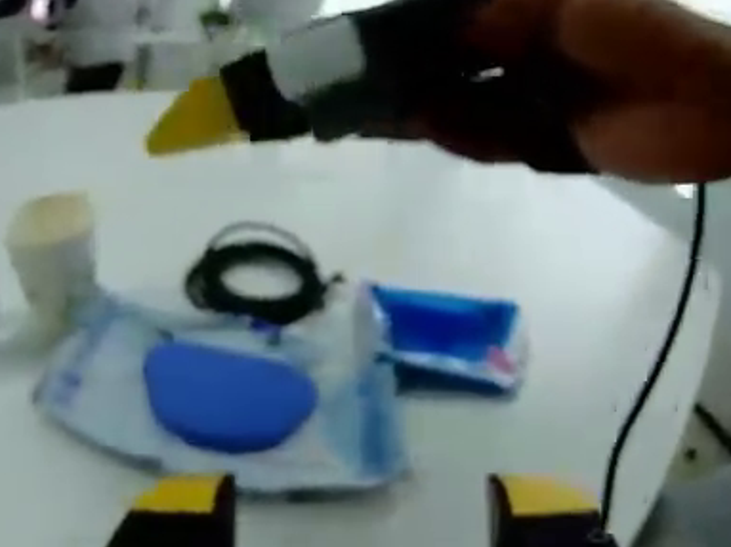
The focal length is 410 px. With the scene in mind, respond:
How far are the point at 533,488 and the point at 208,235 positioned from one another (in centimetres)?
35.5

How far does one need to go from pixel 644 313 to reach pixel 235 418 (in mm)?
619

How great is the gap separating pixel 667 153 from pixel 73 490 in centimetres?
28.9

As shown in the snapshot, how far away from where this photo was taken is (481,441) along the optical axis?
0.828ft

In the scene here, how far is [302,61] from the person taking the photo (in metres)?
0.118

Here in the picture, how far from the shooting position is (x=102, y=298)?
228 millimetres

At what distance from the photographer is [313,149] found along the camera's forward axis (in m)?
0.696

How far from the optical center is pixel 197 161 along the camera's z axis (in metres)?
0.519

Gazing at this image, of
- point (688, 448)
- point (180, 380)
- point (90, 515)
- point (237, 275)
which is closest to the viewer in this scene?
point (90, 515)

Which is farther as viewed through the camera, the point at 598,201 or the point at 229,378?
the point at 598,201

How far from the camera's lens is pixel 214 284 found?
0.294 m

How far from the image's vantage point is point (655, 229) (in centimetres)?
133.0

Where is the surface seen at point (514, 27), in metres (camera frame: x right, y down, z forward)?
(0.051, -0.085, 0.114)

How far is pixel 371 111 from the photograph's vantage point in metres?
0.138

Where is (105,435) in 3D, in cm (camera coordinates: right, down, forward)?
(-13.4, 8.0, 16.6)

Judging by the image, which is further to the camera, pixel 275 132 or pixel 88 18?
pixel 88 18

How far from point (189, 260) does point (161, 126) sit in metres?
0.212

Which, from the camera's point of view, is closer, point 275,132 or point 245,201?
point 275,132

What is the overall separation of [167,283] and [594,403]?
386mm

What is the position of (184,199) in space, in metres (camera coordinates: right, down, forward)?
(-0.201, -0.087, 0.419)

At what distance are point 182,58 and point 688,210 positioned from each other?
11.272 ft

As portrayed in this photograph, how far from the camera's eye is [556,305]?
45.6 centimetres

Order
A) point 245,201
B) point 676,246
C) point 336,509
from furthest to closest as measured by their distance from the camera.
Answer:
1. point 676,246
2. point 245,201
3. point 336,509
